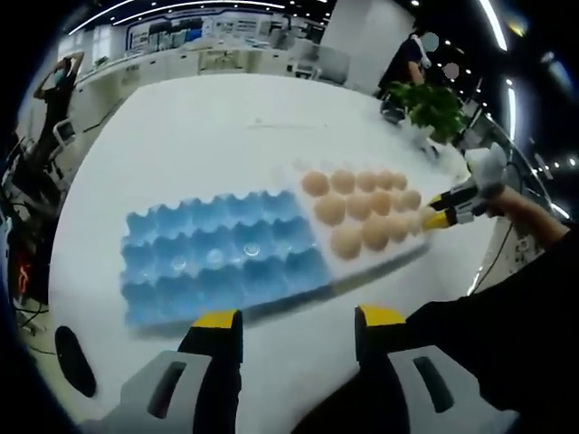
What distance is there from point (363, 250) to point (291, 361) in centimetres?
16.6

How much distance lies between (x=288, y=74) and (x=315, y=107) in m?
2.253

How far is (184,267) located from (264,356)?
5.12 inches

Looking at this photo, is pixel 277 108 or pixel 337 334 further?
pixel 277 108

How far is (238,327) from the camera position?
0.288ft

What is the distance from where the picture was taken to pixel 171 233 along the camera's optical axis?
0.629 feet

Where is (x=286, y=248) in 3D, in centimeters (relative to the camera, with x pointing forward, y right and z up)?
(22.5, -1.1, -3.3)

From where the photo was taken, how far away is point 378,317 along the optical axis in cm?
8.4

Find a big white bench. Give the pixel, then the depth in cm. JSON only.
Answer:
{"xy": [226, 136], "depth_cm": 37.5}

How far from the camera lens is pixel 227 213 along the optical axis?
231mm

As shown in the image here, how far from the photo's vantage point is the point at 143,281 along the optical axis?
0.147 metres

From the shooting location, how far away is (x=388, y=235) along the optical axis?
26.5 cm

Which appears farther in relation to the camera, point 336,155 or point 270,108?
point 270,108

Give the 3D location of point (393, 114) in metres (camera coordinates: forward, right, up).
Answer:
(0.766, 0.495, 0.533)

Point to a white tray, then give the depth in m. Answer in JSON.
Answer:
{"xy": [412, 249], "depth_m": 0.277}

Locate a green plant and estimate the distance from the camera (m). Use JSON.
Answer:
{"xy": [436, 107], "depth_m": 0.521}

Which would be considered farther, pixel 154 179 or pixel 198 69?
pixel 198 69

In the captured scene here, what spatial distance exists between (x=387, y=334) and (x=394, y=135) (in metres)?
0.827

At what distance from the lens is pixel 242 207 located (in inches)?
9.73

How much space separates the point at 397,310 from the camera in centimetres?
23.7

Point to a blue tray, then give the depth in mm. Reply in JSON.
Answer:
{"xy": [222, 253], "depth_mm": 199}
